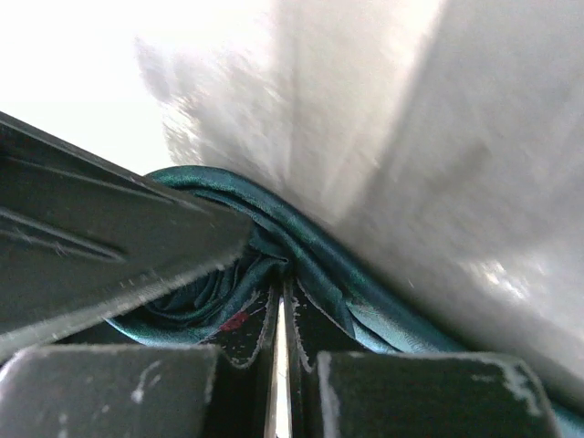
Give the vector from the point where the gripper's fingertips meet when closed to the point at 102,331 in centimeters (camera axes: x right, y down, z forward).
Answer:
(-8.6, 3.2, 1.9)

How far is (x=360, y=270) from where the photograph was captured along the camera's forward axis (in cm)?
11.0

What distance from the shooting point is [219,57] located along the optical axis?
0.088 meters

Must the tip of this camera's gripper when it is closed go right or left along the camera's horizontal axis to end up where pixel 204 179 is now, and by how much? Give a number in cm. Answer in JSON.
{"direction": "left", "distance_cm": 2.6}

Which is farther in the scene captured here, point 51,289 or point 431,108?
point 51,289

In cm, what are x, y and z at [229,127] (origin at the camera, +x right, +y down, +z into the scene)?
(-1.9, -2.8, 10.7)

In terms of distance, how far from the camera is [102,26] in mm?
112

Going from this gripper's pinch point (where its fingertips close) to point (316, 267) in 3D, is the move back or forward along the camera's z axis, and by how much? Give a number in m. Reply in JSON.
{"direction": "back", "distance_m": 0.032}

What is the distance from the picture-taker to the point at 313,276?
0.118 meters

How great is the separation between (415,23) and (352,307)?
87mm

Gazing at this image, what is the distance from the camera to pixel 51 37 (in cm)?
14.3

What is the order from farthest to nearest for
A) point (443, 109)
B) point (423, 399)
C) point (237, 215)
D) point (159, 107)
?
point (159, 107), point (237, 215), point (443, 109), point (423, 399)

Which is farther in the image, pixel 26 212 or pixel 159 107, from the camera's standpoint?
pixel 159 107

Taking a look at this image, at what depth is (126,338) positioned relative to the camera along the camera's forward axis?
16.9 cm

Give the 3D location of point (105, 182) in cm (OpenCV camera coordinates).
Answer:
(-5.3, -1.1, 10.1)

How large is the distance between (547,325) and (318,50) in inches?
3.10

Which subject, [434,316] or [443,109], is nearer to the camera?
[443,109]

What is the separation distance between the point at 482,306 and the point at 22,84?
0.886 feet

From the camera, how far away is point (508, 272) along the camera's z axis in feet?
0.253

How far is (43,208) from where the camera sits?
0.093 metres

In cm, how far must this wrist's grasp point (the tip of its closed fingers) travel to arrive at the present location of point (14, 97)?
25.0

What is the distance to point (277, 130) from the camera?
0.307 feet

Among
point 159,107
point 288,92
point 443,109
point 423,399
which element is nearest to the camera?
point 423,399

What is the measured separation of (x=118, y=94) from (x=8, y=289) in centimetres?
8.8

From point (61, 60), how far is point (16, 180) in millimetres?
87

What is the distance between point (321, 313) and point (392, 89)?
57 millimetres

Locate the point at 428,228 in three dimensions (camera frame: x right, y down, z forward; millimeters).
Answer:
(32, 2, 84)
